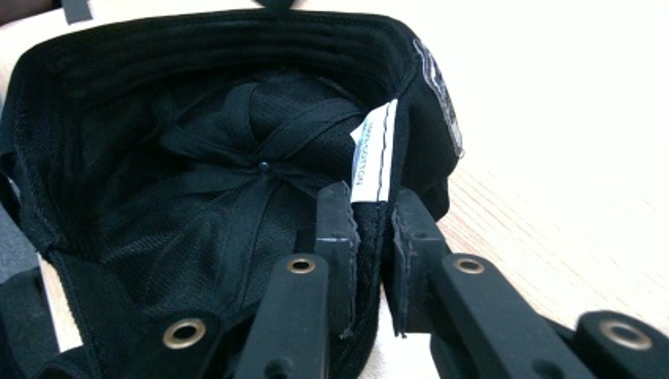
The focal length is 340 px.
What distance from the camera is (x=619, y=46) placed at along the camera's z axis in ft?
0.852

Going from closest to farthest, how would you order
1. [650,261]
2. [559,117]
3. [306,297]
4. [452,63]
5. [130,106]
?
[306,297]
[650,261]
[130,106]
[559,117]
[452,63]

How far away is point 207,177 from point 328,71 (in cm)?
8.9

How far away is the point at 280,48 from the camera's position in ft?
0.591

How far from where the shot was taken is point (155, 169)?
198 mm

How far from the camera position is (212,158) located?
194 millimetres

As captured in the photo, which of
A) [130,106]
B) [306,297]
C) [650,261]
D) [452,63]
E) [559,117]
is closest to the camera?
[306,297]

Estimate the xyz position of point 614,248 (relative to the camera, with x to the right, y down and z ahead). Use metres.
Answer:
(0.133, 0.028, 0.161)

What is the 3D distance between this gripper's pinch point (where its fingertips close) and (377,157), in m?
0.021

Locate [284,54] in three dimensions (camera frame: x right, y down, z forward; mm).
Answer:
(-26, -71, 181)

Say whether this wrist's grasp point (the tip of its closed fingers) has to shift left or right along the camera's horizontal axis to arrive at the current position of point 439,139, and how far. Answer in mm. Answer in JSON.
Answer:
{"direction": "right", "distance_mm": 29}

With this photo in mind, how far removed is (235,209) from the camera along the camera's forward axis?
180 millimetres

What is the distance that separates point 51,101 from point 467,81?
0.246 meters

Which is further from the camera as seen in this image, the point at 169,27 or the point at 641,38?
the point at 641,38

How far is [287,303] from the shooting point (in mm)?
59

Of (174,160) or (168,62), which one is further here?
(174,160)

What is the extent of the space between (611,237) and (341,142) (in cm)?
13.8

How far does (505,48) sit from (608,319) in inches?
10.17

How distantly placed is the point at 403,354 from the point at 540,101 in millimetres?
187

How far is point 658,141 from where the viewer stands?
0.201 m

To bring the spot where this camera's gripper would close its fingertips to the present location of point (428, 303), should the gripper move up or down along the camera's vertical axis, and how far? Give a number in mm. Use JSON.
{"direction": "down", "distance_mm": 18}

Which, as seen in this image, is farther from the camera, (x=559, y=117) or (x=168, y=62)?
(x=559, y=117)

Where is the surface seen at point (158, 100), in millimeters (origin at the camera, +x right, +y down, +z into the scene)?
(-99, -50, 193)

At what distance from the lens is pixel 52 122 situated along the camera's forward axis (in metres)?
0.169

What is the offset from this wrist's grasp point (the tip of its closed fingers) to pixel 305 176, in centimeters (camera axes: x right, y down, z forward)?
(-2.4, -1.3, 7.0)

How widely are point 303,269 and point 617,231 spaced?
0.570 ft

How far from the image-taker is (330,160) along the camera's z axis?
6.69 inches
